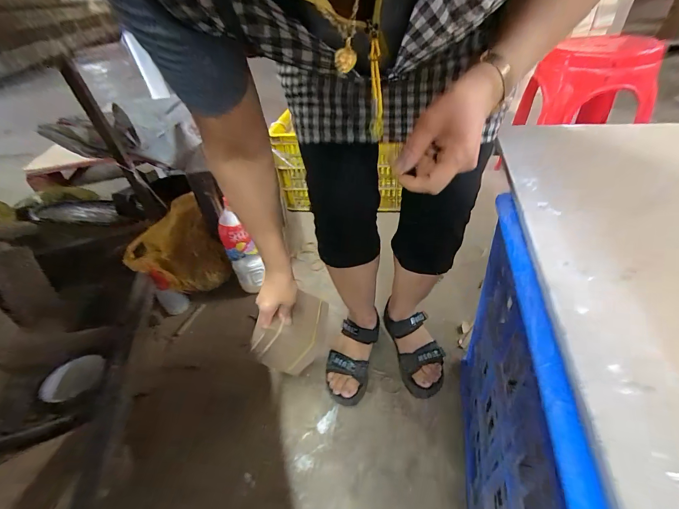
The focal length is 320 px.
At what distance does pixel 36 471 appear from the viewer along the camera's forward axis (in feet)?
1.847

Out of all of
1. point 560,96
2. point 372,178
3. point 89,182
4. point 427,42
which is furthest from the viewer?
point 89,182

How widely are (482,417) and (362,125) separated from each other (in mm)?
474

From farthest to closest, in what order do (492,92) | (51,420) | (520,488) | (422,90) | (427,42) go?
(51,420), (422,90), (520,488), (492,92), (427,42)

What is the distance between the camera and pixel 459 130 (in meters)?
0.281

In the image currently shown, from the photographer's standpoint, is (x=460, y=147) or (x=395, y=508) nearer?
(x=460, y=147)

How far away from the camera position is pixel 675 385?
22.0 cm

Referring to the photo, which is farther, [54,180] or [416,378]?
[54,180]

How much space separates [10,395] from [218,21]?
36.18 inches

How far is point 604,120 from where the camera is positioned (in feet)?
3.563

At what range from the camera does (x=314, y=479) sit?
1.920ft

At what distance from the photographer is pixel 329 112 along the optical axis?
426mm

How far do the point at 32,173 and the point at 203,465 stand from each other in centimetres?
178.4

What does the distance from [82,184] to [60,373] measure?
47.94 inches

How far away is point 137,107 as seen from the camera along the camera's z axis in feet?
2.931

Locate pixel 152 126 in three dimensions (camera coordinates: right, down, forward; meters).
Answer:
(-0.545, -0.375, 0.944)

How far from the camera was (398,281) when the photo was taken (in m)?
0.656

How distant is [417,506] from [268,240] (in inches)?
19.58

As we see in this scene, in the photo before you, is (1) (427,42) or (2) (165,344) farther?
(2) (165,344)

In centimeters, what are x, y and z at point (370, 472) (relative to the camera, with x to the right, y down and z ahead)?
(5.6, 39.4, 58.6)

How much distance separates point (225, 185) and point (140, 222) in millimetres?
896

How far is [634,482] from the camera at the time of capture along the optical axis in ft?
0.607

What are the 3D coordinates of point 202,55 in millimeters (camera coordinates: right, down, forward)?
(-116, -169, 273)
